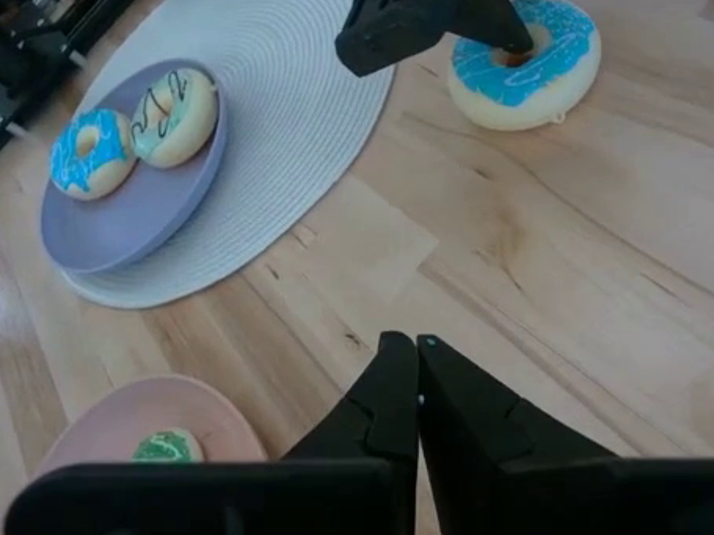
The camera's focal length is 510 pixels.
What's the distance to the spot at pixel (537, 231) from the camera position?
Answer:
0.260 m
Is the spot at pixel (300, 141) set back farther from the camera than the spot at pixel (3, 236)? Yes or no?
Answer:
no
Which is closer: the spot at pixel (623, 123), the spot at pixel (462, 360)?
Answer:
the spot at pixel (462, 360)
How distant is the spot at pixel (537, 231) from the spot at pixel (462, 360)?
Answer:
0.187 m
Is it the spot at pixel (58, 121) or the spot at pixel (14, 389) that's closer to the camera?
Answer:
the spot at pixel (14, 389)
